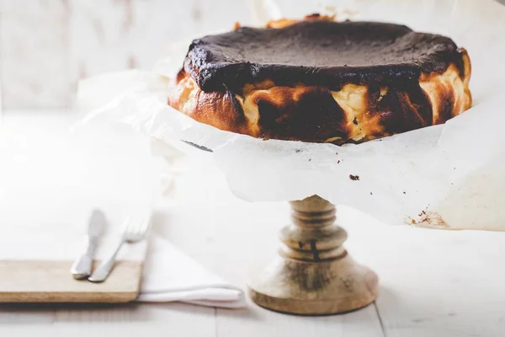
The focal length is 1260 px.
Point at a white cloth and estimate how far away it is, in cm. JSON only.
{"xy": [183, 280], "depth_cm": 106.4}
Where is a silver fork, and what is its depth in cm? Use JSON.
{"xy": [126, 237], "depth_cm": 112.3}
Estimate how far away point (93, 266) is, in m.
1.069
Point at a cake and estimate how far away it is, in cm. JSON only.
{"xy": [322, 81], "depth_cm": 98.2}
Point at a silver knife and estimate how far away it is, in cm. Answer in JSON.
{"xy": [90, 248], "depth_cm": 110.5}
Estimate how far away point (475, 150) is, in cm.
98.7
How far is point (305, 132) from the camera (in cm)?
98.8
